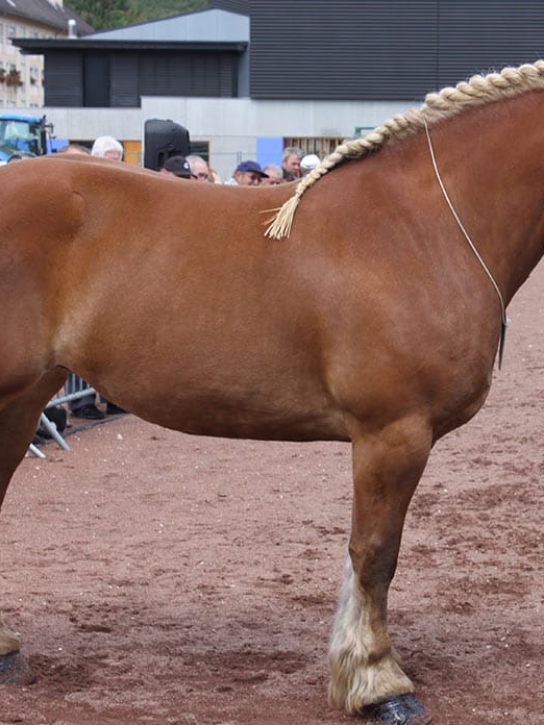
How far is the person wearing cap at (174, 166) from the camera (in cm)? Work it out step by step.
Opposite edges: (160, 168), (193, 177)
True size ≈ 31.0 cm
Apparent size = √((193 − 160)² + (177 − 168)²) = 34 px
Focal length ≈ 1170 px
Distance from the camera = focal length × true size / apparent size = 1170 × 31.0 / 34 = 1066.8 cm
